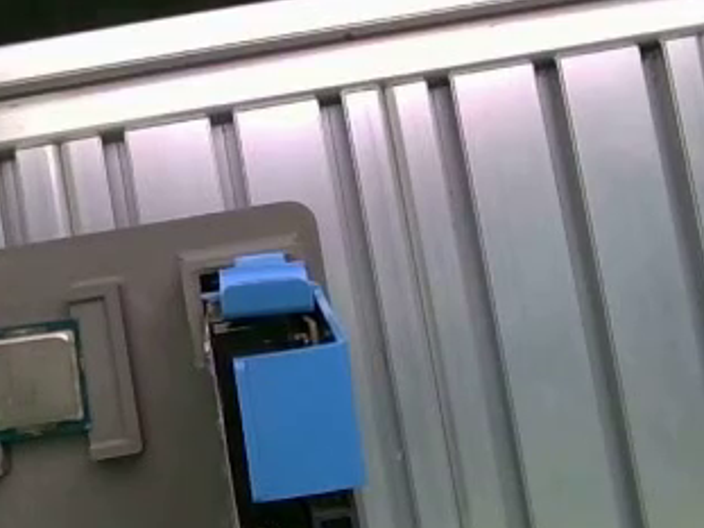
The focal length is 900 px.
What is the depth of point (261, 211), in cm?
31.3
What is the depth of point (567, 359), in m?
0.317
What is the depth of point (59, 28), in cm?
111.4
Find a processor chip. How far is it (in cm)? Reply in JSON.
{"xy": [28, 368], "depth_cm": 29.5}
